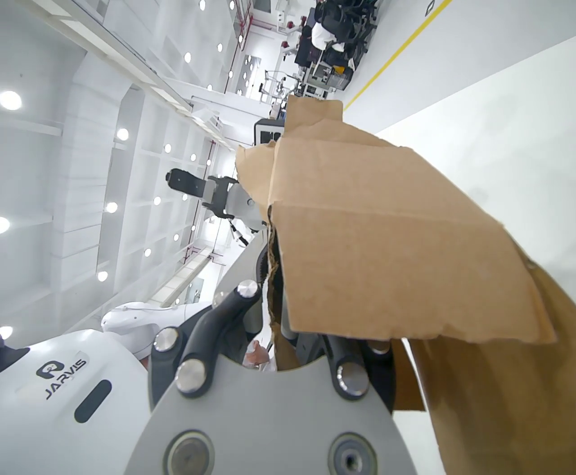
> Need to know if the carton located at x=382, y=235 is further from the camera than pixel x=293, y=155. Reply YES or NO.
NO
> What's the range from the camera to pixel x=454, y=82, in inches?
39 in
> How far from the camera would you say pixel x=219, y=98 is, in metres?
4.39 m
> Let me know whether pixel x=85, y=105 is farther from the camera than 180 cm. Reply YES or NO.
YES
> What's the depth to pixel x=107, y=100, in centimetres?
354 cm
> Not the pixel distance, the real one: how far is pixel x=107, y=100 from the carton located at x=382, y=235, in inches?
206 in
